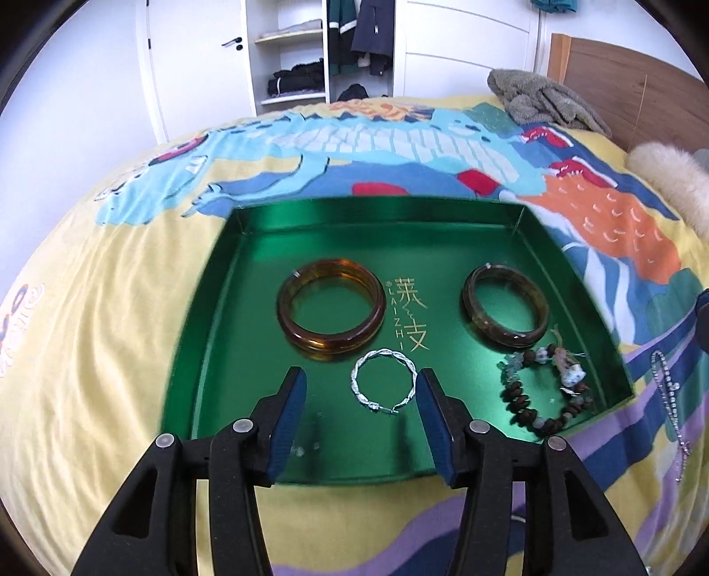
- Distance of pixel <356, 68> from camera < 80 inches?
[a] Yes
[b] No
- a
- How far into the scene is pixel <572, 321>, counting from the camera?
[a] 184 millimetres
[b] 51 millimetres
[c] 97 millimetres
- a
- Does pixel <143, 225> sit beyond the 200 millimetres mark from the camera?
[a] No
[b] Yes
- b
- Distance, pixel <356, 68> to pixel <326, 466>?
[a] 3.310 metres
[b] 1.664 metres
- b
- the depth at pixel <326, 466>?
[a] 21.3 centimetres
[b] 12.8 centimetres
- b
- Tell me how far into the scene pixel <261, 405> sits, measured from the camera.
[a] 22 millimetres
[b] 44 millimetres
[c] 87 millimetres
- c
